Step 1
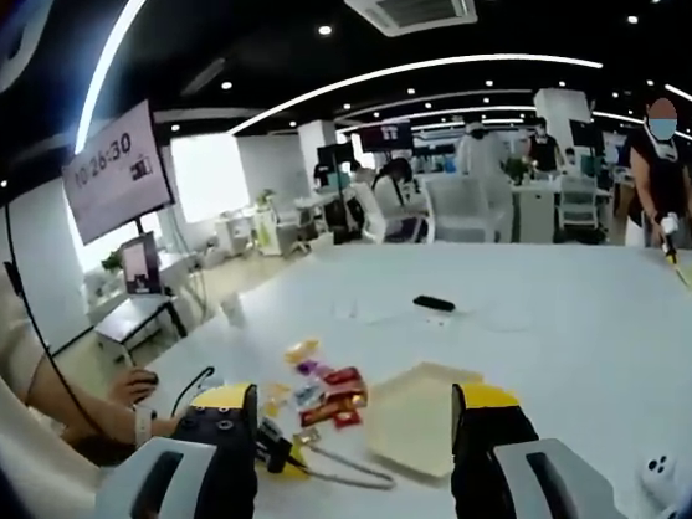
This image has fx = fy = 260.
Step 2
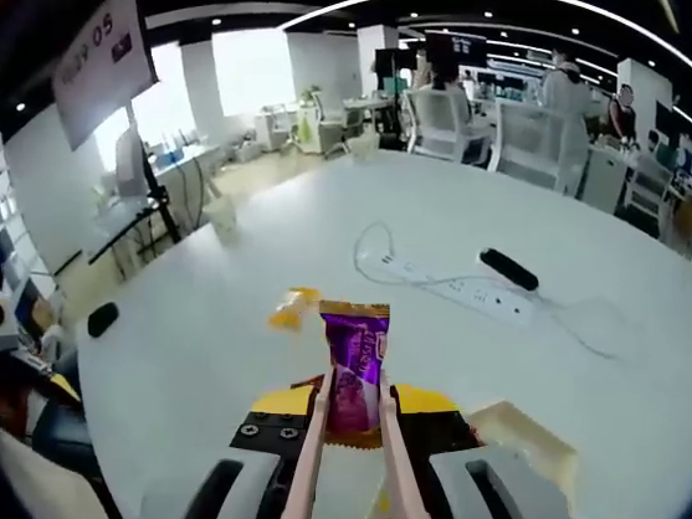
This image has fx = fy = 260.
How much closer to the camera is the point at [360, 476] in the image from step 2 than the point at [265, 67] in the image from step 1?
271.9 centimeters
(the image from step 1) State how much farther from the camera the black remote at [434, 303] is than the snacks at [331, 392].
22.0 centimeters
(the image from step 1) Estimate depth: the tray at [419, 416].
35.1 centimeters
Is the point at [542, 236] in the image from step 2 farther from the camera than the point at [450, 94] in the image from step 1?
Nope
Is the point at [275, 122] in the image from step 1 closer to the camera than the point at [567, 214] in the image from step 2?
Nope
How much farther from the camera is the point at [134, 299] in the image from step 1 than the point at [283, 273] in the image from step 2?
36.2 centimeters
